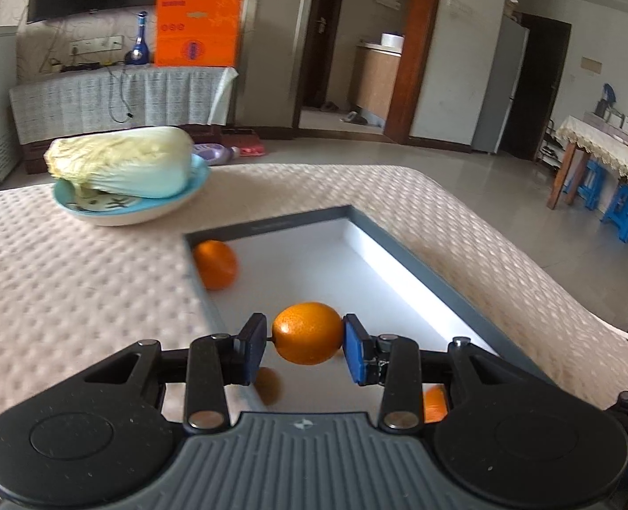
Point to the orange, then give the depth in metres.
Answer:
(307, 334), 0.131 metres

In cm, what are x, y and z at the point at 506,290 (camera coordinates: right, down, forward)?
(21.6, 4.1, 32.4)

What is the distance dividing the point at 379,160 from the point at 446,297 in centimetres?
207.6

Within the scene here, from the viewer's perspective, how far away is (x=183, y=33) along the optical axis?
46.79 inches

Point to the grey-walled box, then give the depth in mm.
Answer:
(427, 274), 262 mm

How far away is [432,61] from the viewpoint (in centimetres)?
213.5

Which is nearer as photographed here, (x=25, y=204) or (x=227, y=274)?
(x=227, y=274)

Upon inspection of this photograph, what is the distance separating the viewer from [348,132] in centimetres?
246.8

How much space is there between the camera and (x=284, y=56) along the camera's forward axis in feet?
5.805

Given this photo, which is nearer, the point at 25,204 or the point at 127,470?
the point at 127,470

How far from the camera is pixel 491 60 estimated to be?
2278 millimetres

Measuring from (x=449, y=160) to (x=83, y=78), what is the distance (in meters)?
2.655

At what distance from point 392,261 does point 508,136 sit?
3905 mm

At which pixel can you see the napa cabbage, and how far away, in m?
(121, 161), 0.305 m

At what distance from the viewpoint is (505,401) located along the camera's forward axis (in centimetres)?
5.9

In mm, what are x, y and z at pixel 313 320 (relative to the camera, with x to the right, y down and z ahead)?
(0, 27, 134)

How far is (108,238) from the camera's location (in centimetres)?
29.0

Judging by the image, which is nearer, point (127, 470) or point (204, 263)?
point (127, 470)

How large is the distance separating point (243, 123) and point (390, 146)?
1.198 meters

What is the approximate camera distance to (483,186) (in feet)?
7.213
